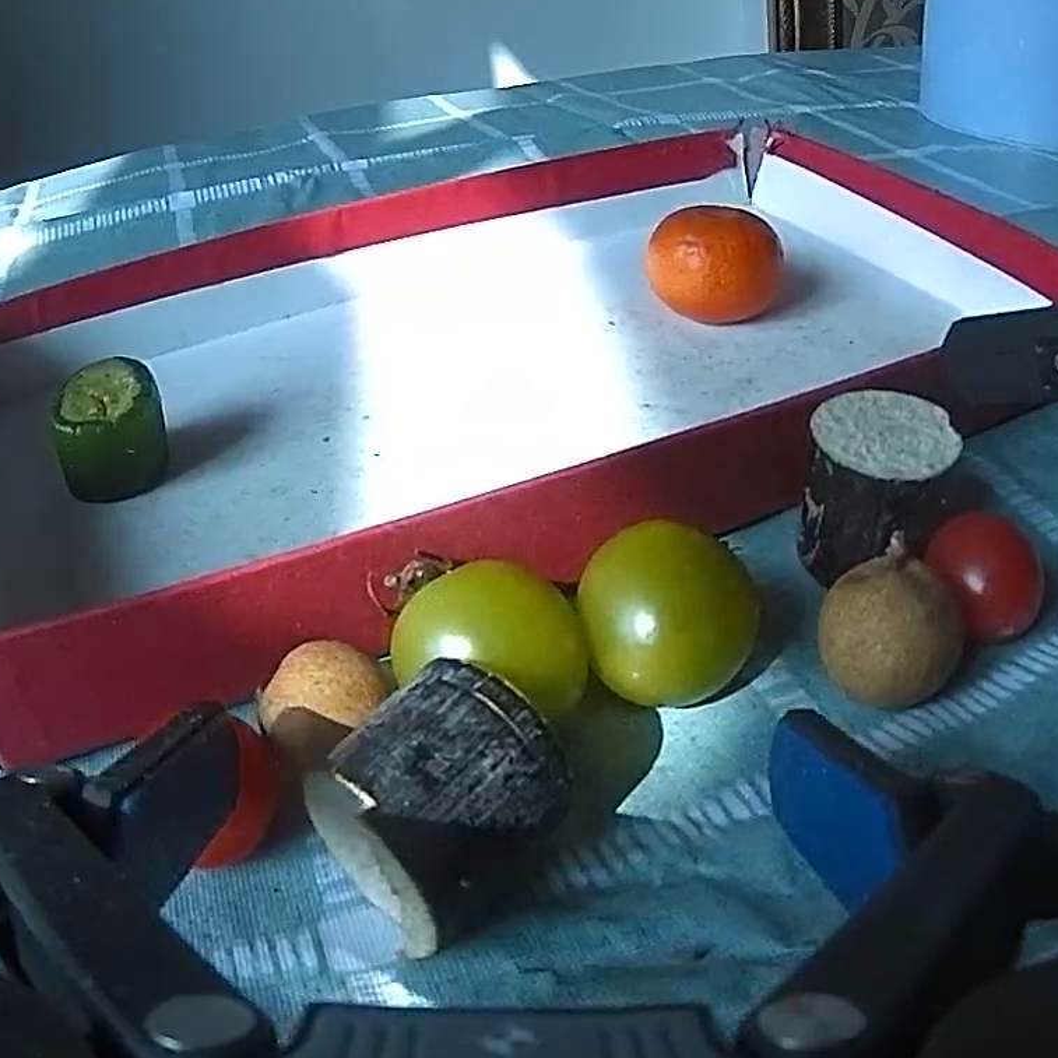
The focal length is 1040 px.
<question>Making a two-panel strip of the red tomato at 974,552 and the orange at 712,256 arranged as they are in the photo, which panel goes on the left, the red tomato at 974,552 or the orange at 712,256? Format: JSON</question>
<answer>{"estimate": "the orange"}</answer>
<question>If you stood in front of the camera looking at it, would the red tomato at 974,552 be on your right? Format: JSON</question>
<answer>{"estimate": "no"}</answer>
